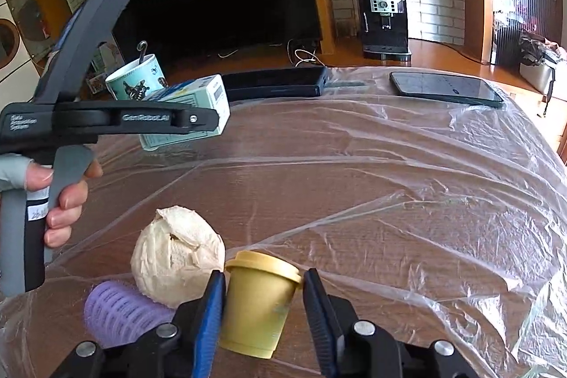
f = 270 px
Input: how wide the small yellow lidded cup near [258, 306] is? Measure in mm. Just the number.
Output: 27
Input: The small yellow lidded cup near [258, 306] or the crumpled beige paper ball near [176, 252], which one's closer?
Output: small yellow lidded cup
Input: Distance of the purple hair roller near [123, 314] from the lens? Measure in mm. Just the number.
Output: 118
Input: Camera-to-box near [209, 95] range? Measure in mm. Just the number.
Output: 203
